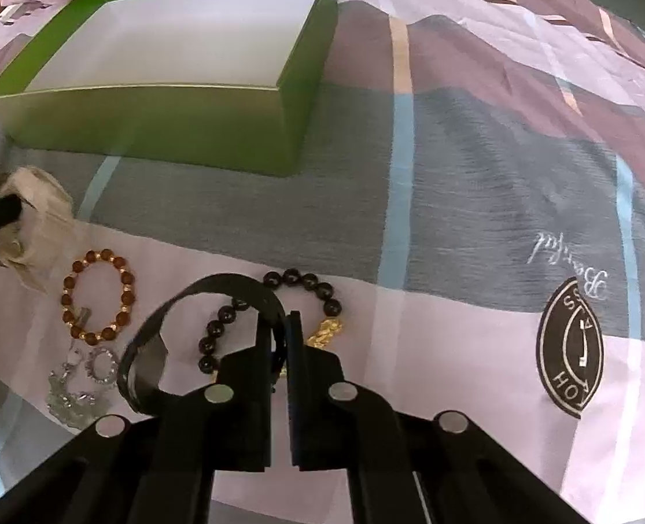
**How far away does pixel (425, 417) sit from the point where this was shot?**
16.2 cm

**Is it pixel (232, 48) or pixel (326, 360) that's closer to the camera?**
Pixel (326, 360)

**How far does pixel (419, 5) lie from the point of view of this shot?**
27.6 cm

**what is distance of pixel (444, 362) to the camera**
17.2 cm

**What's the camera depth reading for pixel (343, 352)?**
17.5 cm

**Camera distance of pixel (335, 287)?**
18.8 cm

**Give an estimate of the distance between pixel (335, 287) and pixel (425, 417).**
8.4 cm

